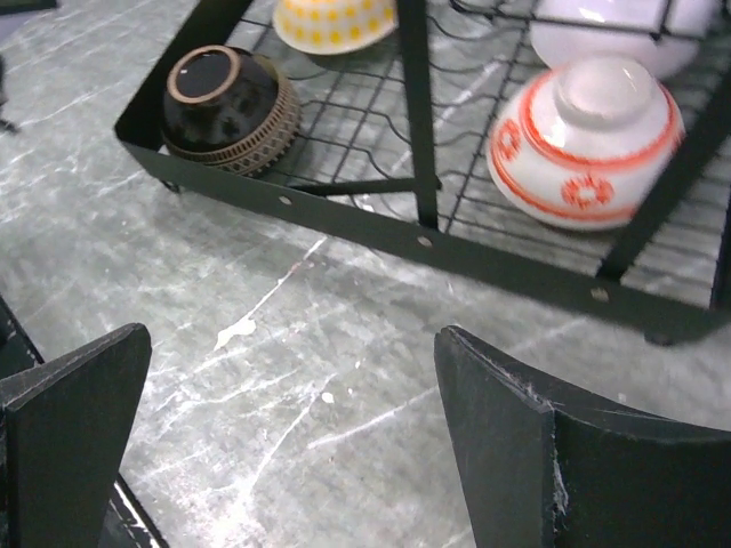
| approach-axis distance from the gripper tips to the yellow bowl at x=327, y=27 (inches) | 12.9 |
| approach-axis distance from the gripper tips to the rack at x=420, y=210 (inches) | 4.7 |
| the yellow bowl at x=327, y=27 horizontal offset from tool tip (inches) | 0.7 to the right |
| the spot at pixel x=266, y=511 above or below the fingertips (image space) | below |
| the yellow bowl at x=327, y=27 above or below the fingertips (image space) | above |
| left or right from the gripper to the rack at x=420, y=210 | right |
